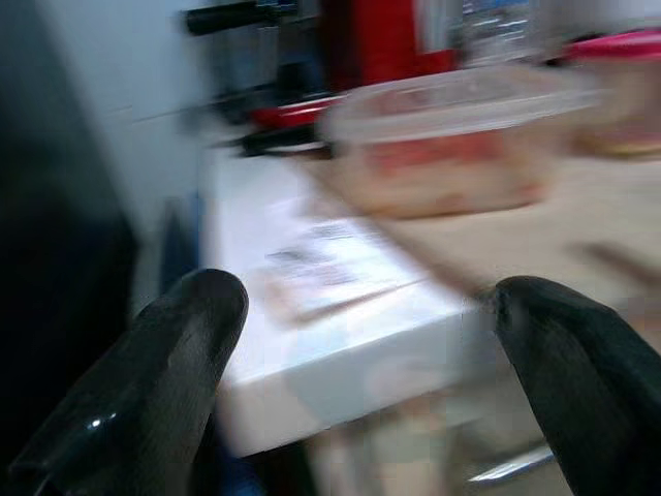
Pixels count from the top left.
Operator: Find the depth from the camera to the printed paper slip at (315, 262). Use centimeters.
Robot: 18.2 centimeters
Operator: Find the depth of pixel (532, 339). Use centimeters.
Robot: 8.4 centimeters
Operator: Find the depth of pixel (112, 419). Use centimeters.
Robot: 5.6 centimeters
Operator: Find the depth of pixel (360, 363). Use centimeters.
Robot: 14.2 centimeters
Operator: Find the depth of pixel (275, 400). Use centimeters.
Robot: 14.0 centimeters
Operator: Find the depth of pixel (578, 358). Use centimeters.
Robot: 6.9 centimeters
